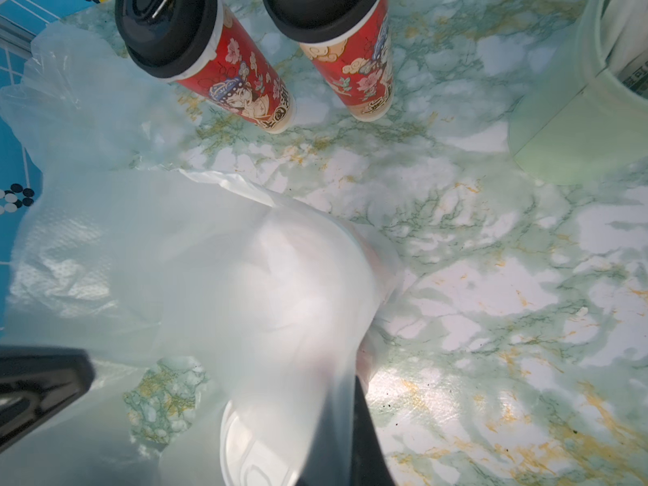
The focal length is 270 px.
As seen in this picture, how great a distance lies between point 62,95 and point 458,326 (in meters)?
0.744

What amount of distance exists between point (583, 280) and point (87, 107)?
0.755 meters

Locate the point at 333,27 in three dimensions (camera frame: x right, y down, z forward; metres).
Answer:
(0.007, -0.131, 0.175)

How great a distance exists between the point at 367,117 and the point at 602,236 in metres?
0.265

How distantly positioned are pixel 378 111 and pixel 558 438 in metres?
0.368

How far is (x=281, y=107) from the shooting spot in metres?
0.336

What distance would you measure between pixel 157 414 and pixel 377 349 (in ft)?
1.164

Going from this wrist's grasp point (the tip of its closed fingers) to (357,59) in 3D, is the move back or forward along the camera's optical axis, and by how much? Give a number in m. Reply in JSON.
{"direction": "forward", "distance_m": 0.114}

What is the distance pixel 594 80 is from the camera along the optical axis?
14.5 centimetres

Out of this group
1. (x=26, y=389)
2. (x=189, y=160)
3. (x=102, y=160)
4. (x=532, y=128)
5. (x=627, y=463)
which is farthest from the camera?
(x=102, y=160)

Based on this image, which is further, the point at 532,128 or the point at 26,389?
the point at 532,128

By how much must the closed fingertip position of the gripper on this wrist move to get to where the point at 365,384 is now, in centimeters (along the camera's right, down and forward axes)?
(4.5, 10.5, 22.3)

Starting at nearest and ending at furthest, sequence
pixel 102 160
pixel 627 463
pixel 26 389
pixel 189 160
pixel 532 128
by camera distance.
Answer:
pixel 26 389 < pixel 532 128 < pixel 627 463 < pixel 189 160 < pixel 102 160

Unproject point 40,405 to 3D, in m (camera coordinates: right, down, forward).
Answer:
(-0.111, 0.059, 0.112)

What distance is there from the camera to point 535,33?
273mm

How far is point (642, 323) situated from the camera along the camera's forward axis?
24.3 cm

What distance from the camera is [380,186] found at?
322 millimetres

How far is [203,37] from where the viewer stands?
208 mm

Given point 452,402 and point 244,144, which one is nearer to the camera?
point 452,402

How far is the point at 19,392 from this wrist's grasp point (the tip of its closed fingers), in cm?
11.6

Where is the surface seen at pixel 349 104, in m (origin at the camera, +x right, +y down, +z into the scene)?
(0.029, -0.140, 0.289)

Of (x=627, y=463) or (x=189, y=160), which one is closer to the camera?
(x=627, y=463)

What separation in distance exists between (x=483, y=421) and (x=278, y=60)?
479 mm

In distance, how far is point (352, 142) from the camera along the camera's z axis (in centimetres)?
33.4

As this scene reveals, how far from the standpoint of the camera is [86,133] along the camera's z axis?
488 mm

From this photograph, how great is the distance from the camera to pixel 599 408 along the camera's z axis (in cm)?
25.3

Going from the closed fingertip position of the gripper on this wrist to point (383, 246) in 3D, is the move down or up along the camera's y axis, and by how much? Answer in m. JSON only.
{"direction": "up", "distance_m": 0.046}
